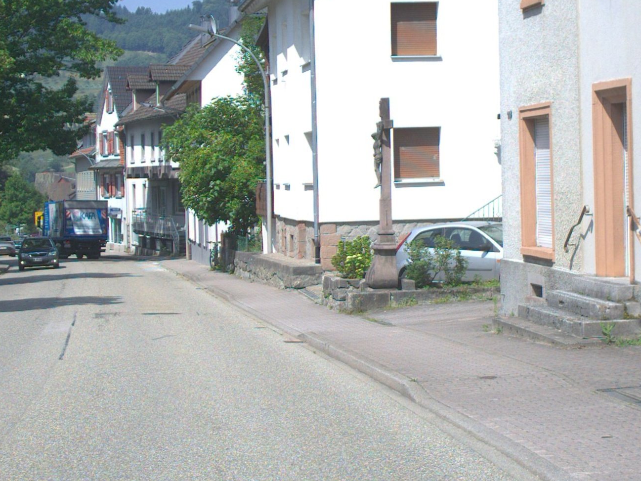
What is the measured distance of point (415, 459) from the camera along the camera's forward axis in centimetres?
1163

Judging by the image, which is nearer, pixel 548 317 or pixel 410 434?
pixel 410 434

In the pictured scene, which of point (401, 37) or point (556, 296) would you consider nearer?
point (556, 296)

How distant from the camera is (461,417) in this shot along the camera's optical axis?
46.7 feet

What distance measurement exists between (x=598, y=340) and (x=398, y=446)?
764cm

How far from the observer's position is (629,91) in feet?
69.9

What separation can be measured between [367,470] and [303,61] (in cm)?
3531

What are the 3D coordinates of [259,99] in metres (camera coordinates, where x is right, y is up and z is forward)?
(-2.06, 4.75, 57.23)

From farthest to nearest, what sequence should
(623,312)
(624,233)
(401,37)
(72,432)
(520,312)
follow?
(401,37), (520,312), (624,233), (623,312), (72,432)

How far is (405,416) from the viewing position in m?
14.4

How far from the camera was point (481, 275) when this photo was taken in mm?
34273

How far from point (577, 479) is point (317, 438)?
2.94 metres

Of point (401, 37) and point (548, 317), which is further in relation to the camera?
point (401, 37)

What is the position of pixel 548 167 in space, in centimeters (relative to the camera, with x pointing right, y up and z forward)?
(342, 109, 2554)

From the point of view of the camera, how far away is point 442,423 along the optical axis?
45.6 feet

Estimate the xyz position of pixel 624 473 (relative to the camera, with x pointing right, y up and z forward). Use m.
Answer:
(1.88, -1.43, 10.50)

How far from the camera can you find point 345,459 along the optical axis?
11625mm

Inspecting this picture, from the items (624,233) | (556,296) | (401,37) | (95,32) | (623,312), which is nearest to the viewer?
(623,312)

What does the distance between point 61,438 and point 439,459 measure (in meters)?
3.01

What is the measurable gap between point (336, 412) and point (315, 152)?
28.8 metres

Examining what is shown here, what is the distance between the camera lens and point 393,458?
11.8 m

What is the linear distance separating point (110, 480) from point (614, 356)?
8.84 meters

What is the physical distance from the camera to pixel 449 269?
1254 inches
